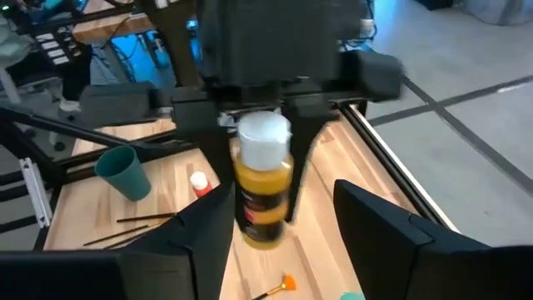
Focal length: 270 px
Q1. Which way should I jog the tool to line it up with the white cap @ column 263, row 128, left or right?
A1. That's left.

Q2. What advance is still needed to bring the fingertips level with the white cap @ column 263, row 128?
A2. 4.4 cm ahead.

